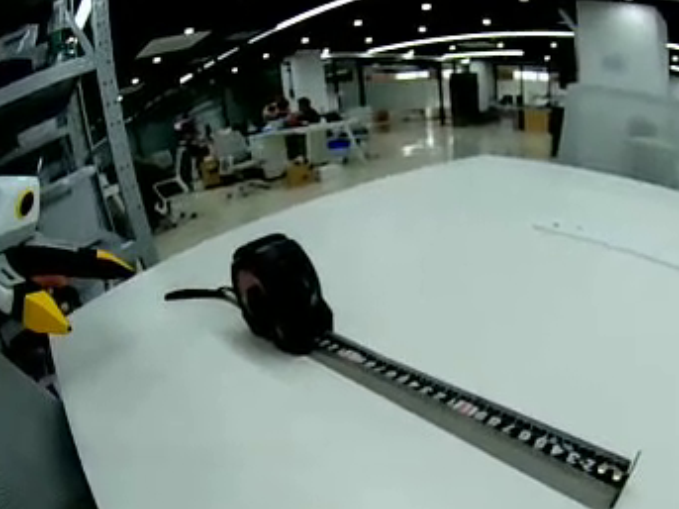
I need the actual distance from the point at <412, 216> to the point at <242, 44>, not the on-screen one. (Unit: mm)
About 6167mm.
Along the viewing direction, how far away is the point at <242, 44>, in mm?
About 5640mm.
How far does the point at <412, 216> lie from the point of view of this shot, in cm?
About 59.1cm.
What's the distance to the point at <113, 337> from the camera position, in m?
About 0.423m.
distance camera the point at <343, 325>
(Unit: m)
About 0.342m.
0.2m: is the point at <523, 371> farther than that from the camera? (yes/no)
Yes.
